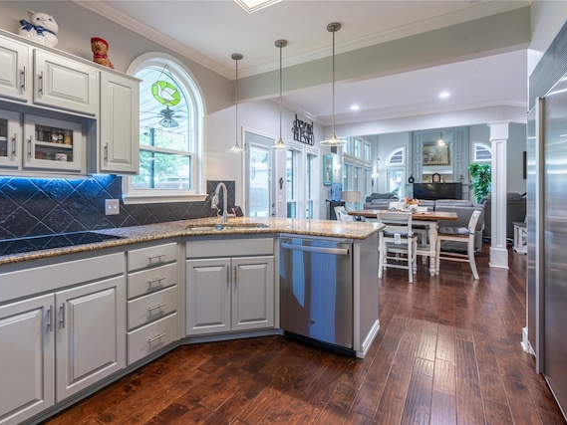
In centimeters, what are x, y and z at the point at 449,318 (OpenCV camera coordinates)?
(157, 100, 290)

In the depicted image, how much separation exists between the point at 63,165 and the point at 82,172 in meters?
0.14

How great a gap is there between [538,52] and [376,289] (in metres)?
2.06

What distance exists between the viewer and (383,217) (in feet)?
13.4

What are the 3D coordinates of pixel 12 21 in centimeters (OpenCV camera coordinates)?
(-172, -121, 184)

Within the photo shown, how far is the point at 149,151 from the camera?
2816mm

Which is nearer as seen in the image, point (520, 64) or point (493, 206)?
point (520, 64)

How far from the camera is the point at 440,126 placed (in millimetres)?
5619

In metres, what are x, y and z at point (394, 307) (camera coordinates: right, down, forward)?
(1.14, 0.98, 3.17)

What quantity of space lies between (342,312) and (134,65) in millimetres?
2666

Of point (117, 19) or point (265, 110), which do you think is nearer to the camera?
point (117, 19)

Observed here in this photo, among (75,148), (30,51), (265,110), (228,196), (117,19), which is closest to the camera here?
(30,51)

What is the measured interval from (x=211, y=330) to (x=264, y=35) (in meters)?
2.66

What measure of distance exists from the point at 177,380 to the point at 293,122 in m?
4.43

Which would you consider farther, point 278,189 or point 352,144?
point 352,144

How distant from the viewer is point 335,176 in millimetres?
7260

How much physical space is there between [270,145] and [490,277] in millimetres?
3648

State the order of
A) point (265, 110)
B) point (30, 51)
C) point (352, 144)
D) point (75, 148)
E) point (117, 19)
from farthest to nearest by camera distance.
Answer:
1. point (352, 144)
2. point (265, 110)
3. point (117, 19)
4. point (75, 148)
5. point (30, 51)

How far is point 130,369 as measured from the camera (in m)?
1.93

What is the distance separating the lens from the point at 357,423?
155 cm

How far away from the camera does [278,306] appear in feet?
7.99

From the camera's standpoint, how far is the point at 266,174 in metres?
4.57

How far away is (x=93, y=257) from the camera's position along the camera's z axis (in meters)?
1.66
